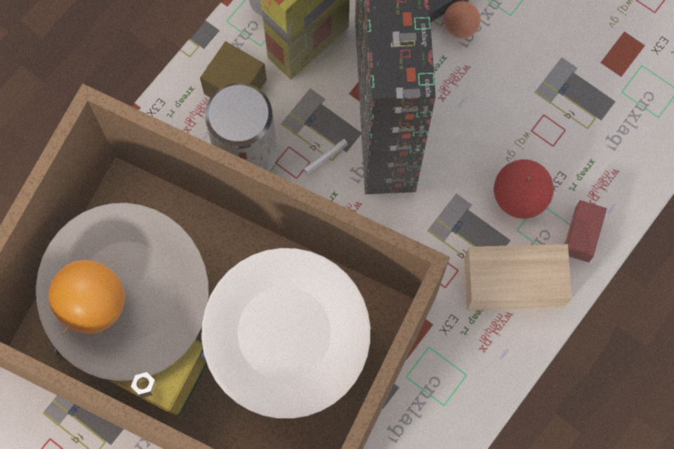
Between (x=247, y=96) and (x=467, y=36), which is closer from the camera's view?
(x=247, y=96)

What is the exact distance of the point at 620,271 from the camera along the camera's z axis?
6.945 ft

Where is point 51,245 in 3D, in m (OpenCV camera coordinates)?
(-0.269, 0.020, 1.270)

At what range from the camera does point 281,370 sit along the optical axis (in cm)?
123.8

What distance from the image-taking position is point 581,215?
1.38 metres

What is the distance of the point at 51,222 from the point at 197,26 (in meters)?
0.97

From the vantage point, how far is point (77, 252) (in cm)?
128.0

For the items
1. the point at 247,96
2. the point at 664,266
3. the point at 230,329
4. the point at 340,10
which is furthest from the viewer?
the point at 664,266

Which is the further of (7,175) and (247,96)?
(7,175)

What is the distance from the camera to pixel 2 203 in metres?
2.14

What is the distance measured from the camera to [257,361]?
1.24m

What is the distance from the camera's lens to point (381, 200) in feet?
4.63

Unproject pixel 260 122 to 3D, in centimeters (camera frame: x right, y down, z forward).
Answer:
(-7.4, -9.9, 130.4)

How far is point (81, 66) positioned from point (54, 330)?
1.01 meters

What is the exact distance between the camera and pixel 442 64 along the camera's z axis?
1.45 meters

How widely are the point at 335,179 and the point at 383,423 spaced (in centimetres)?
26.0

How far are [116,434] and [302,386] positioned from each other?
226 millimetres
